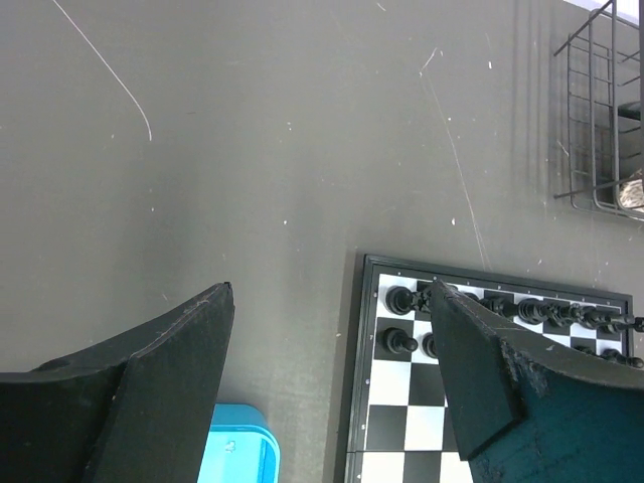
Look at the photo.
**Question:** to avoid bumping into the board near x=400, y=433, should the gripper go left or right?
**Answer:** Left.

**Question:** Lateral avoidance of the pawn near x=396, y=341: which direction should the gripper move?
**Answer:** Left.

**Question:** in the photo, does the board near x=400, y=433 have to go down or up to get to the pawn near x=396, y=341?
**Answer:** Up.

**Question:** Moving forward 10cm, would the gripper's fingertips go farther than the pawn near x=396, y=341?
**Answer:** Yes.

